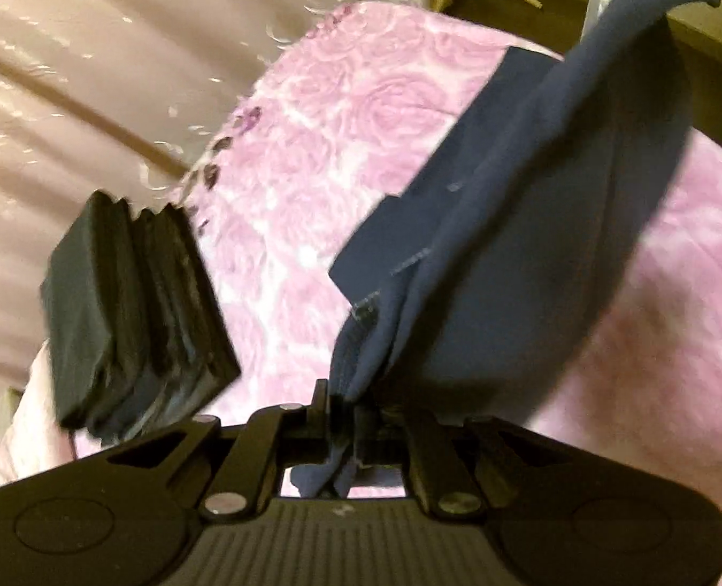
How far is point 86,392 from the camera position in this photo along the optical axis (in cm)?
36.7

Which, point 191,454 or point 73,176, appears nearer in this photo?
point 191,454

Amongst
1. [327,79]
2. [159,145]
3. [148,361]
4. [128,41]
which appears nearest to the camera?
[148,361]

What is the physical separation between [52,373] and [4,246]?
0.857m

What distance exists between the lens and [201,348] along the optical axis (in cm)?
45.8

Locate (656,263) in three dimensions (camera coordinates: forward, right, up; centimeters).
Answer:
(25.0, 23.4, 2.4)

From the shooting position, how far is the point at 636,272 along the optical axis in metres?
0.258

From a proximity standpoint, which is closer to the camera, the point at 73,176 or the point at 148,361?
the point at 148,361

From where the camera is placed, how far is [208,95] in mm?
1022

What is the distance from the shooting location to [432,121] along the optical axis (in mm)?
402

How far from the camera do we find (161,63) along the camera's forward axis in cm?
86.6

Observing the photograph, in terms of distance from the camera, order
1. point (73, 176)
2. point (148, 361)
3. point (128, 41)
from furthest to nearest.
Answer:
point (73, 176) → point (128, 41) → point (148, 361)

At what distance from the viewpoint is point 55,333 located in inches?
17.50

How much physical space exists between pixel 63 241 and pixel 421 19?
2.028ft

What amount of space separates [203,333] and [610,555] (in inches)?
19.59

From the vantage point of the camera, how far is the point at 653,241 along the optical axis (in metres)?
0.253

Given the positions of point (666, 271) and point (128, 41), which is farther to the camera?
point (128, 41)

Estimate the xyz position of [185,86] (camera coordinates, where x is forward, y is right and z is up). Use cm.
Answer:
(96.2, -50.4, 60.4)

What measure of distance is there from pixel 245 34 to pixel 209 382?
101.4 centimetres

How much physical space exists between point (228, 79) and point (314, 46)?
1.978 feet

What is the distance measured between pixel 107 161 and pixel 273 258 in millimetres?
843

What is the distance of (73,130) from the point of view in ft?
2.672

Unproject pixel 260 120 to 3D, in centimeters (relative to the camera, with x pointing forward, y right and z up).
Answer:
(58.2, -16.0, 27.8)
